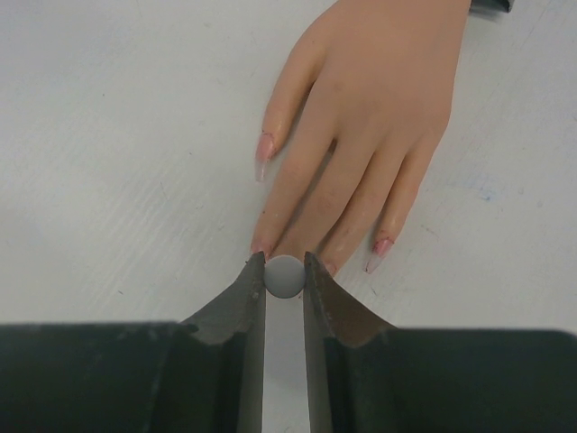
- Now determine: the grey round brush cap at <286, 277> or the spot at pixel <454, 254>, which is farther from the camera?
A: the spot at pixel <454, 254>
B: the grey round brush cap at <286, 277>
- A
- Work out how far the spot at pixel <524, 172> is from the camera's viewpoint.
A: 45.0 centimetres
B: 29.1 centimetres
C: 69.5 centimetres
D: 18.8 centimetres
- D
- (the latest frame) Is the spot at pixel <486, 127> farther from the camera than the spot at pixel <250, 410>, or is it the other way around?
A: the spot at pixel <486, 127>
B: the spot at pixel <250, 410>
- A
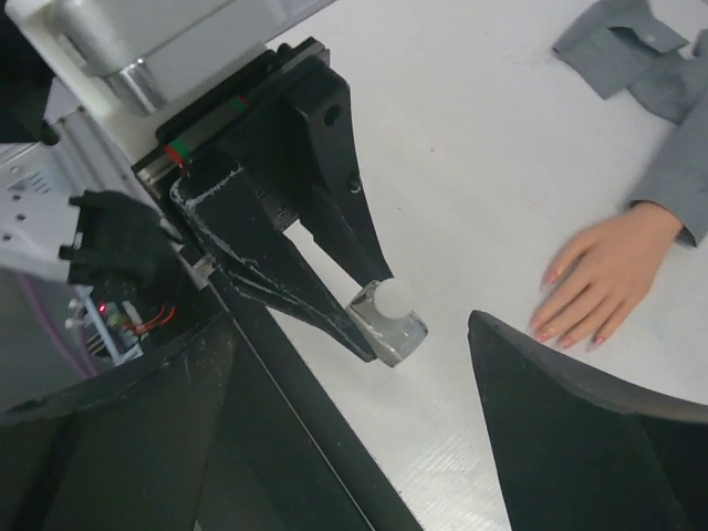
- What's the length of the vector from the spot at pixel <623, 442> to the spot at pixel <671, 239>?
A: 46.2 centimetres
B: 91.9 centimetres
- A
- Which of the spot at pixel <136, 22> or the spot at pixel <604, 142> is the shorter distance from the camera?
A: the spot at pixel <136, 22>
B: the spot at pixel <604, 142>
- A
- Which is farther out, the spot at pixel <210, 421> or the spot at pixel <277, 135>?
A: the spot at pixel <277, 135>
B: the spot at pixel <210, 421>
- A
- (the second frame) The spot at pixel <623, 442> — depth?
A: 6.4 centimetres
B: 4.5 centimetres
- A
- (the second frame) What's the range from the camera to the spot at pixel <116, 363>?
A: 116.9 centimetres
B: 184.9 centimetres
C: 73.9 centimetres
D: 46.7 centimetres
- D
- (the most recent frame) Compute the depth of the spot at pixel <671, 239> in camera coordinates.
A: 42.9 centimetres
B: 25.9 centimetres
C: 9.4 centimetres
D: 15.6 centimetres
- A
